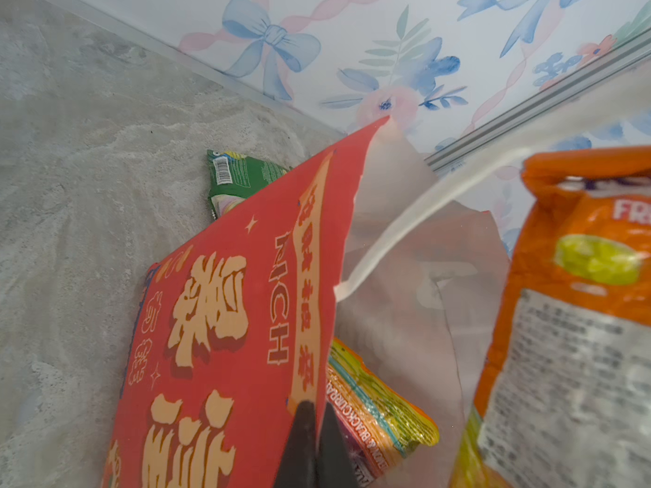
What depth would a depth sensor at the camera report for the green packet near x=236, y=178, in mm? Roughly is fine. Answer in a sentence.
Answer: I'd estimate 375 millimeters.
Find the depth of the spot at pixel x=96, y=447. Answer in mm. Roughly is fine. Tell me briefly.
Answer: About 241 millimeters from the camera.
The spot at pixel x=59, y=196 vs the spot at pixel x=297, y=352: how much deeper into the scene is the first, in mm? Roughly is fine. Tell me briefly.
Answer: 176 millimeters, approximately.
Figure out whether the spot at pixel x=166, y=267 or the spot at pixel x=294, y=270 is nearer the camera. Tell me briefly.
Answer: Going with the spot at pixel x=294, y=270.
